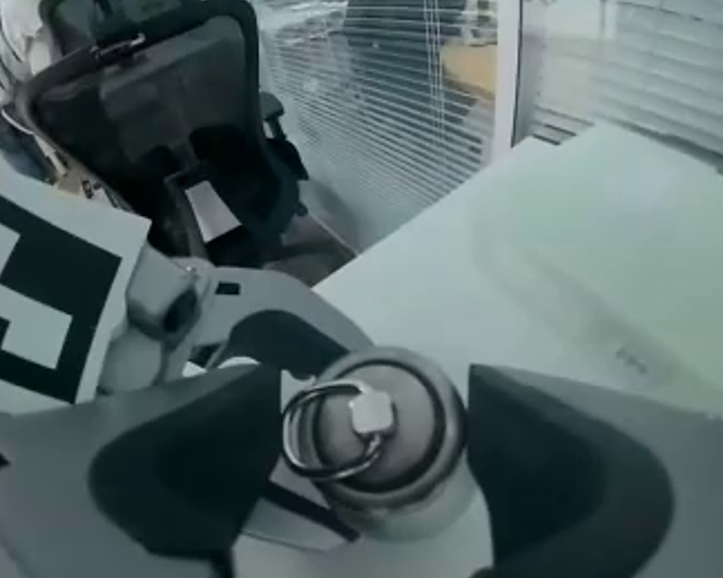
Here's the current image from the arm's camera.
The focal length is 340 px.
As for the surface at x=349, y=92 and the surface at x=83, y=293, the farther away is the surface at x=349, y=92.
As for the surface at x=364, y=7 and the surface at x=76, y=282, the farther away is the surface at x=364, y=7.
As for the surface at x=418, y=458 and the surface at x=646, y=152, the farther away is the surface at x=646, y=152.
